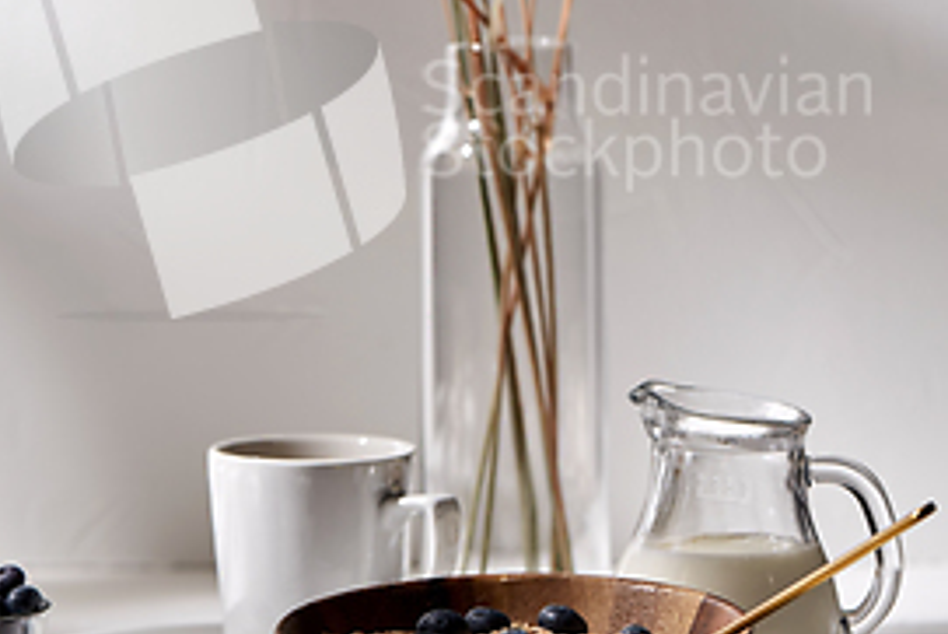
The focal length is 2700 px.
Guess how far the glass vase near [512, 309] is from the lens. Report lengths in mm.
Approximately 1156 millimetres

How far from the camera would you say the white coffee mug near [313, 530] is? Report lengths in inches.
Approximately 42.8 inches

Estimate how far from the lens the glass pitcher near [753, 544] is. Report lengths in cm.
Approximately 105.4 centimetres

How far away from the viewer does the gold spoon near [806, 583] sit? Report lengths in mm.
Approximately 971 millimetres

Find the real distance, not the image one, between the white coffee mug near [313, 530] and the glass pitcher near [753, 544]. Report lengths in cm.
Approximately 17.6 centimetres

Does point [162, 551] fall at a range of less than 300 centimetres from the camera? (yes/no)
Yes

